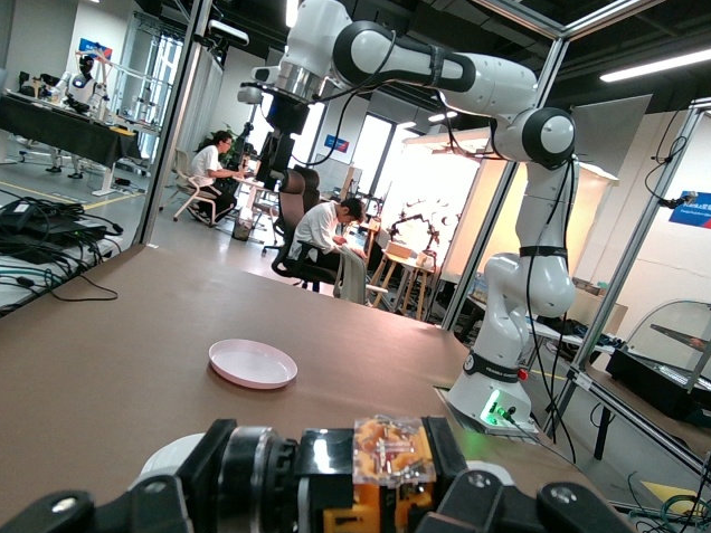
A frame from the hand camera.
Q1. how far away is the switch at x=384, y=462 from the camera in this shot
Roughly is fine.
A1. It's about 0.12 m away.

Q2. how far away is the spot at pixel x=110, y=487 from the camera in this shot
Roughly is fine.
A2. It's about 0.51 m away.

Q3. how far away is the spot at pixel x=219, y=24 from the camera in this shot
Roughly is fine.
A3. It's about 1.26 m away.

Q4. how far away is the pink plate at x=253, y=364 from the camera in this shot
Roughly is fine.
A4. It's about 0.90 m away.

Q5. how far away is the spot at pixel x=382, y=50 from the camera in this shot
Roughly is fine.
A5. It's about 0.74 m away.

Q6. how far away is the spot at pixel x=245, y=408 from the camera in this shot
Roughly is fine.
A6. It's about 0.76 m away.

